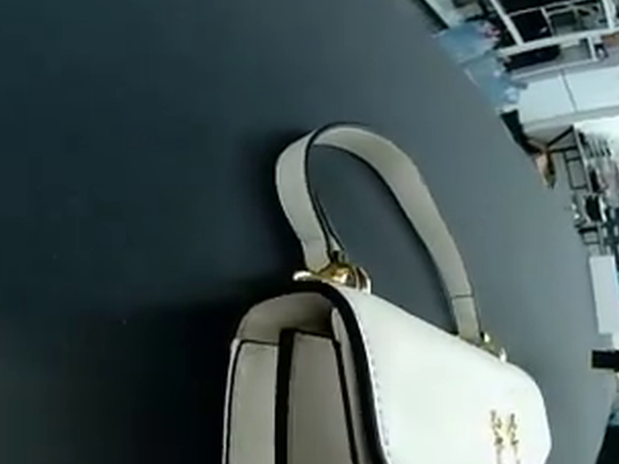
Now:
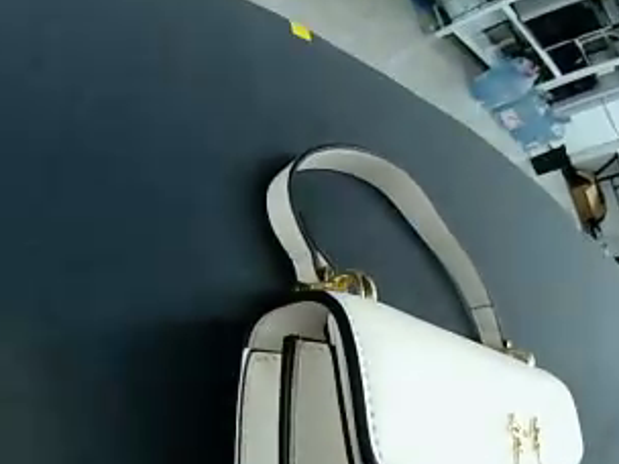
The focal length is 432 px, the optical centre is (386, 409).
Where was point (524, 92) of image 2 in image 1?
[481, 53]
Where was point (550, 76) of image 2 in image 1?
[511, 42]
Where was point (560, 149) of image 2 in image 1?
[513, 114]
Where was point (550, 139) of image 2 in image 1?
[503, 102]
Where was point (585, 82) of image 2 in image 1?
[547, 52]
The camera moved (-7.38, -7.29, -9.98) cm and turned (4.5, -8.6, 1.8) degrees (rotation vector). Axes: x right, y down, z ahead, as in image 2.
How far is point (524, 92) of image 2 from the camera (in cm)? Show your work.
Same point in image 1: (481, 53)
Lens distortion: too large to triangulate
Depth ≈ 255.6 cm
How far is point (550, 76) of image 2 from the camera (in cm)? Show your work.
Same point in image 1: (511, 42)
Lens distortion: too large to triangulate
Depth ≈ 293.4 cm
